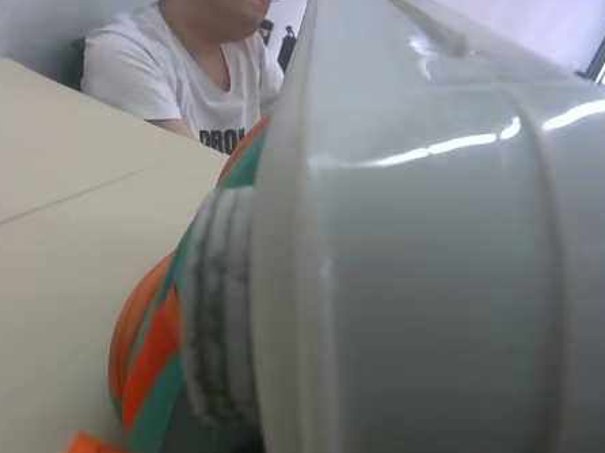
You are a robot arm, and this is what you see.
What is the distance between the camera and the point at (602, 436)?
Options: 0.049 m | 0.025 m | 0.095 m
0.049 m
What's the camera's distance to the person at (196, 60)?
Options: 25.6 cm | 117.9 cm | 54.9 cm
117.9 cm
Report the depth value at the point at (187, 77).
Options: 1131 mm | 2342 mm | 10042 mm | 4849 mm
1131 mm
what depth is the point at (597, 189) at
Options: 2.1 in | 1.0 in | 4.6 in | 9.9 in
2.1 in
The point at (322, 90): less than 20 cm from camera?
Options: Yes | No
Yes
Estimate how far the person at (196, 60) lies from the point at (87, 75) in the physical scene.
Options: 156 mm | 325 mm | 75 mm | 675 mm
325 mm
